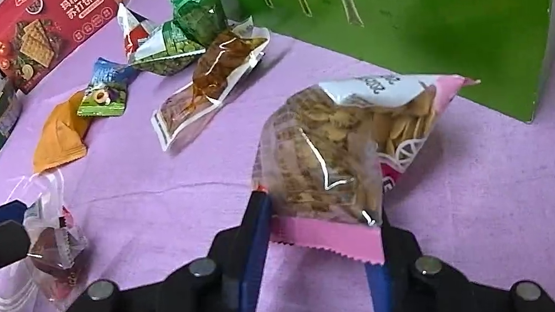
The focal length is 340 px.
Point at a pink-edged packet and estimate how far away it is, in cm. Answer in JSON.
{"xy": [341, 143], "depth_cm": 10.1}
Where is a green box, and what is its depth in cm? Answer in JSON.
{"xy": [403, 15], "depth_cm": 13.7}
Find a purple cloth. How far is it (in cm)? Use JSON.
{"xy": [495, 203], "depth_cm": 11.4}
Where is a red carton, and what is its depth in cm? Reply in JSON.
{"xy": [60, 0], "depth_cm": 38.7}
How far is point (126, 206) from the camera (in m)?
0.18
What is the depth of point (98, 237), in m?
0.17
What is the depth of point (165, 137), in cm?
19.1
